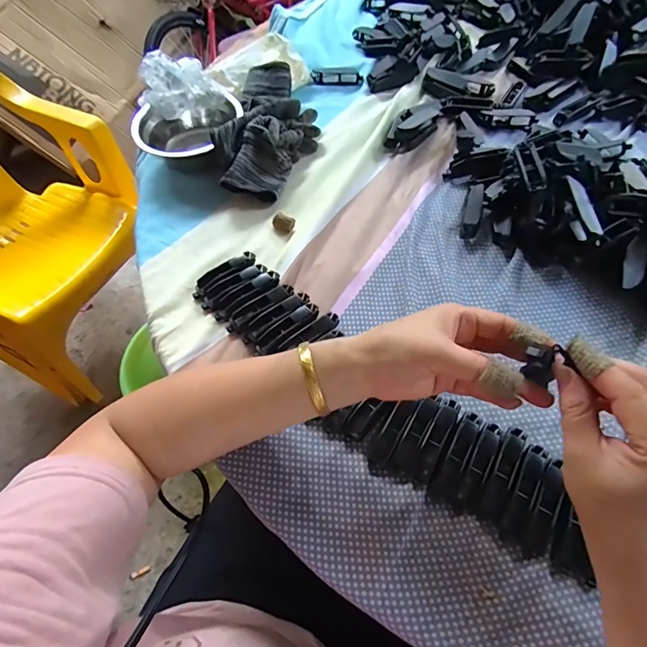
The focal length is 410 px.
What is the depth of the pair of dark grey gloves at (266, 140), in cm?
52.7
